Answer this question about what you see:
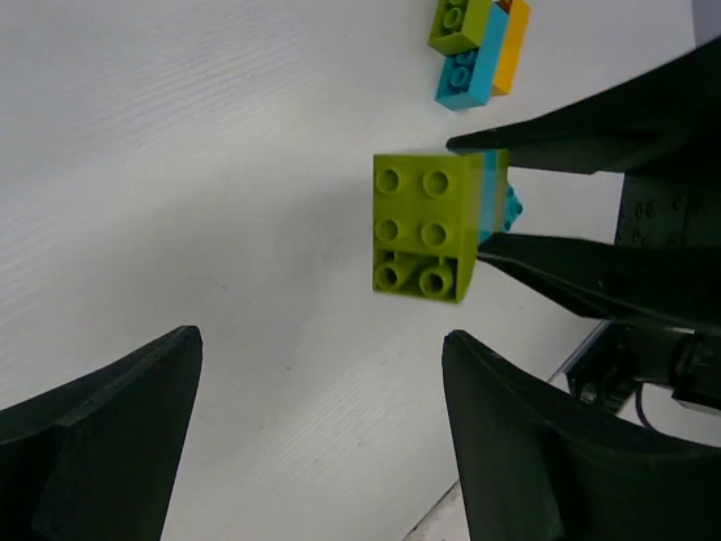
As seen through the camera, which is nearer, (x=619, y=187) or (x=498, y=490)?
(x=498, y=490)

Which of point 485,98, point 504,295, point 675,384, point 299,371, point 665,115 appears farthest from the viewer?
point 675,384

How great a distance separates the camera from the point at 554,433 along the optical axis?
0.08 metres

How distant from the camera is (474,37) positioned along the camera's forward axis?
33.2cm

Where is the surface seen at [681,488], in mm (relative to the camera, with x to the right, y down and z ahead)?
(30, 20, 48)

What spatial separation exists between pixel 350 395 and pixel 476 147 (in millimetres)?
202

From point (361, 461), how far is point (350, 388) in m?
0.06

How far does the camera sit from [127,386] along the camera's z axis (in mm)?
98

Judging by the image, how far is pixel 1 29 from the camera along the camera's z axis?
0.21 m

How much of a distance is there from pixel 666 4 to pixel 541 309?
0.34 m

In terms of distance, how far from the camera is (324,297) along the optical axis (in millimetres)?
325

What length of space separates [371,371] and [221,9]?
0.24m

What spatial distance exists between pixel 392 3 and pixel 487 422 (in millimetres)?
299

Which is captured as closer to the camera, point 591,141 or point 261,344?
point 591,141

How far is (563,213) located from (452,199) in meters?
0.35

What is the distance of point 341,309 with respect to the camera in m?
0.34

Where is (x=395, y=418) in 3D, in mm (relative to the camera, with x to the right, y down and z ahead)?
(25, 110, 378)

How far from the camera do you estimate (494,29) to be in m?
0.34

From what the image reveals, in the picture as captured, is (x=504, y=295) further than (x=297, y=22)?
Yes

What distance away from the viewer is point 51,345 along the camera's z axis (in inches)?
9.22

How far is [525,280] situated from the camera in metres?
0.22

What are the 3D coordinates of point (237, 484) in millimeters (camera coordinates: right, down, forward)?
(-75, 131, 305)

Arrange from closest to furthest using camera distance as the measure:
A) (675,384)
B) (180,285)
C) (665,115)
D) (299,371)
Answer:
(665,115) < (180,285) < (299,371) < (675,384)
